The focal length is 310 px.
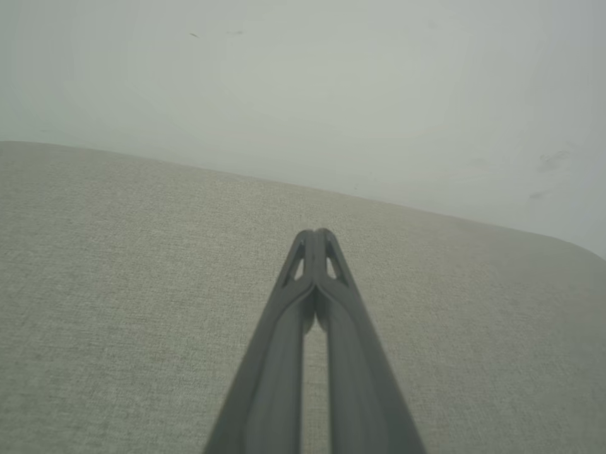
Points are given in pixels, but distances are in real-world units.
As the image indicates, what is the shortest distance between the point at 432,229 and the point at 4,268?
1.521ft

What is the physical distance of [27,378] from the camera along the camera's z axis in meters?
0.18

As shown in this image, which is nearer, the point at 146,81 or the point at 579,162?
the point at 146,81

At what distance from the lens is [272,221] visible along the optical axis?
0.37 meters

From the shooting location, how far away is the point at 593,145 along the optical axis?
0.68m

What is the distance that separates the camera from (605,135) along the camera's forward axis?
66.7cm

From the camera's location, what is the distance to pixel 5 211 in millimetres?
289

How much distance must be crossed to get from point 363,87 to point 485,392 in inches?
21.37

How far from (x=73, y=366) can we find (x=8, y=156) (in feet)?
1.12

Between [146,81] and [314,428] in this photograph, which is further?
[146,81]

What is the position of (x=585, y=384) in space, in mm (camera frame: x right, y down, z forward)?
(257, 145, 257)

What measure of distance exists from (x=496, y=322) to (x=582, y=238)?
2.779ft

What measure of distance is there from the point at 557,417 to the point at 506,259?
232 millimetres

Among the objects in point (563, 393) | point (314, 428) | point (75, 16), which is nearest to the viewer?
point (314, 428)

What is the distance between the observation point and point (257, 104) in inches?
23.77

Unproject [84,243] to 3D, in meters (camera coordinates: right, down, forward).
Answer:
(-0.185, 0.014, 0.273)

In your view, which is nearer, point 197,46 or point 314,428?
point 314,428

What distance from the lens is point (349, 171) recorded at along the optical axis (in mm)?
692

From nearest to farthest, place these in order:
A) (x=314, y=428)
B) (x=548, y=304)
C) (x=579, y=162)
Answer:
(x=314, y=428) < (x=548, y=304) < (x=579, y=162)

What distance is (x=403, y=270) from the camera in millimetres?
338

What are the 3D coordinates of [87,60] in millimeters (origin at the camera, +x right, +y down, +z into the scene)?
(-383, -296, 552)

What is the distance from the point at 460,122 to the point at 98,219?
2.197 ft

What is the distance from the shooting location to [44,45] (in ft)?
1.75
